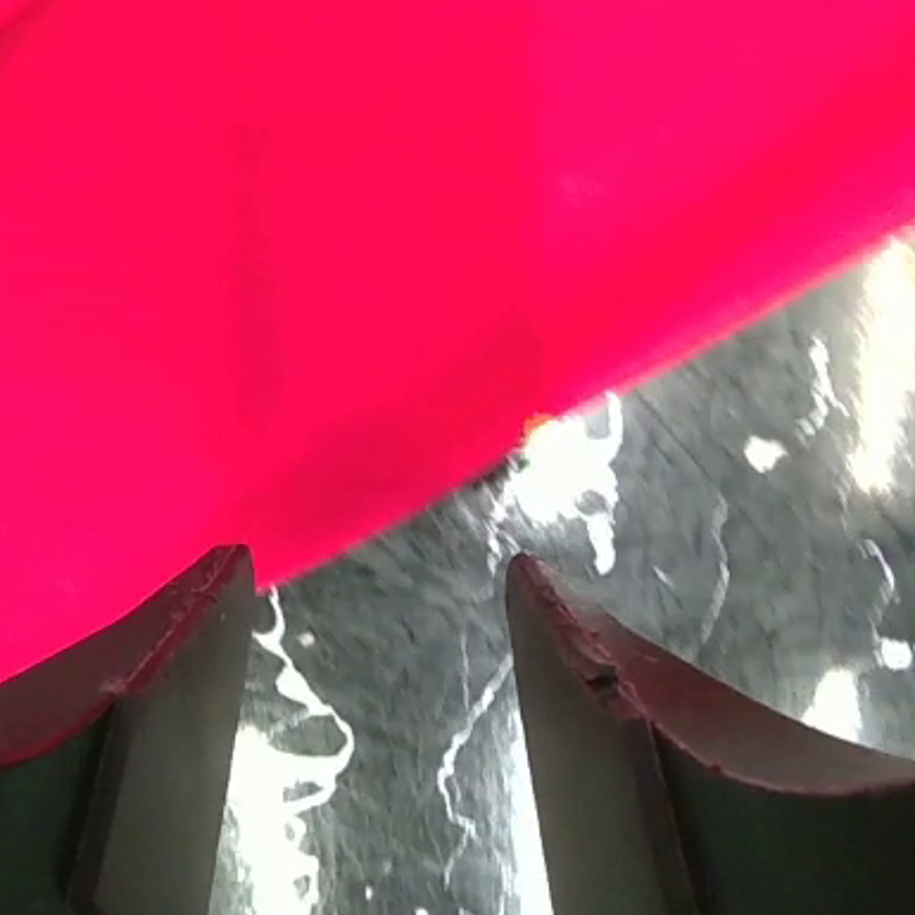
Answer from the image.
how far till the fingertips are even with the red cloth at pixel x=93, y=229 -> 4.1 centimetres.
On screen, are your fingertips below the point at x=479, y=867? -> No.
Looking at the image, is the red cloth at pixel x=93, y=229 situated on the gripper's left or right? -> Left.
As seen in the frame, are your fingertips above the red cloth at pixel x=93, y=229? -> No.
